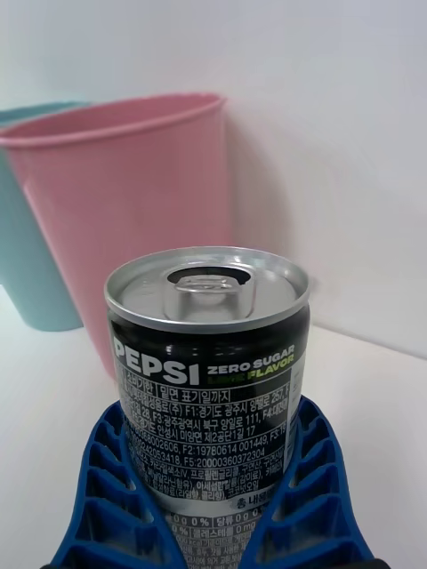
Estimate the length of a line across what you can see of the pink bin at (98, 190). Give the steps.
Actual span ≈ 14.0 cm
Edge pixels: (54, 255), (225, 174)
Span in the image = √((225 − 54)² + (255 − 174)²) = 189 px
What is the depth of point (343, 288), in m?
0.32
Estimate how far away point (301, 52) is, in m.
0.24
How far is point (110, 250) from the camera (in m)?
0.24
